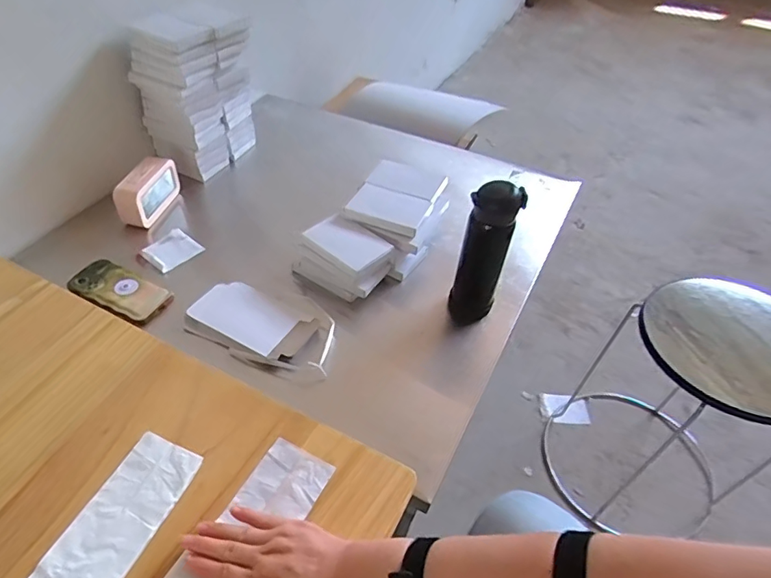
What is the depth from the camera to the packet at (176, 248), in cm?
87.8
